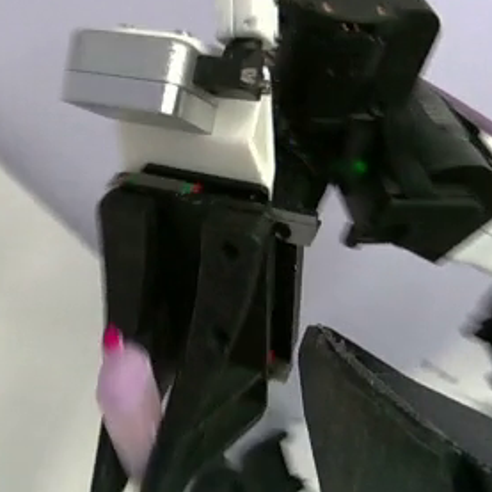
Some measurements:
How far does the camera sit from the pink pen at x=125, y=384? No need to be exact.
About 0.25 metres.

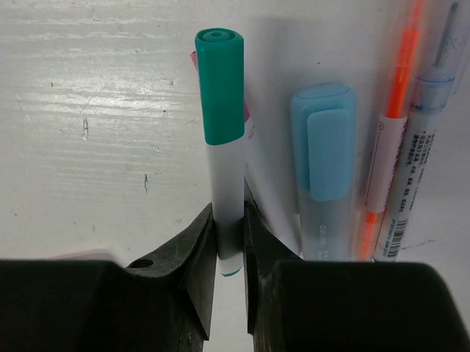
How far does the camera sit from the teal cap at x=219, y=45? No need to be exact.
About 0.07 metres.

